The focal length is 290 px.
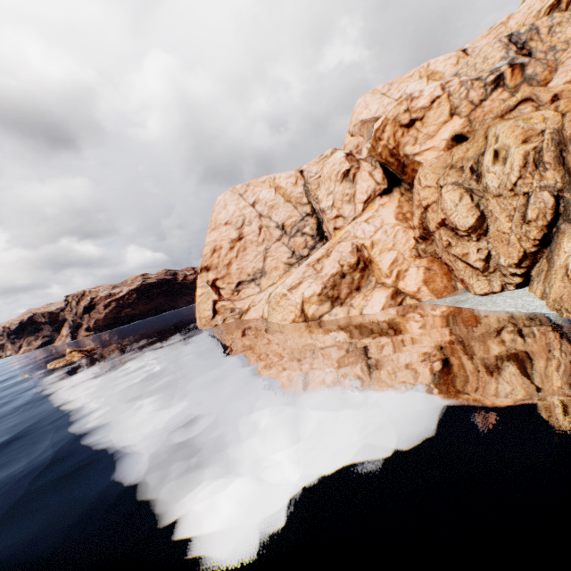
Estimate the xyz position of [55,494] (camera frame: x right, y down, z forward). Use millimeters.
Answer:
(-12133, 11049, 15078)

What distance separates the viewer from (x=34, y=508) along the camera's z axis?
47.5 feet

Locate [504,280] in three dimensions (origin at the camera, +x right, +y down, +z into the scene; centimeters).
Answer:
(1859, -42, 2423)

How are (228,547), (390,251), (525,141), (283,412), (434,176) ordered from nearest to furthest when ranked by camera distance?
(228,547)
(283,412)
(525,141)
(434,176)
(390,251)

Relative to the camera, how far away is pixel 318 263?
40.8 meters

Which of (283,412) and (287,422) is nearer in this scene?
(287,422)

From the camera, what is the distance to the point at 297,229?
5969 cm

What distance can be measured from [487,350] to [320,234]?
43062mm

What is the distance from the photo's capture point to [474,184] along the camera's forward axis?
25.2 m

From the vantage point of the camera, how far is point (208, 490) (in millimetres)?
12359

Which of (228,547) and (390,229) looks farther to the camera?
(390,229)

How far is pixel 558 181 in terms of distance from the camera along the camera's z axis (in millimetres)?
20781

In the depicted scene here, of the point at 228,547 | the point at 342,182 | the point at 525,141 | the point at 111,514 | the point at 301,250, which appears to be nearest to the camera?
the point at 228,547

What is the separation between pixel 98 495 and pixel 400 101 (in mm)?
50981

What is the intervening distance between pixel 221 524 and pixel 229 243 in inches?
2207

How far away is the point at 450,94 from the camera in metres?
37.8

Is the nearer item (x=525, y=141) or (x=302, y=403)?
(x=302, y=403)

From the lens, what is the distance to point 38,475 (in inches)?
682

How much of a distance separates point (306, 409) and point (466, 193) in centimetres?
2249

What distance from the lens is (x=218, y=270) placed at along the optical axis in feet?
199

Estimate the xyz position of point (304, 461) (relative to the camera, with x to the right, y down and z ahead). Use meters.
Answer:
(0.83, 7.66, 12.41)

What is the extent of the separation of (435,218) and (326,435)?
24.6 meters

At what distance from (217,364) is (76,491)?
14.8 metres
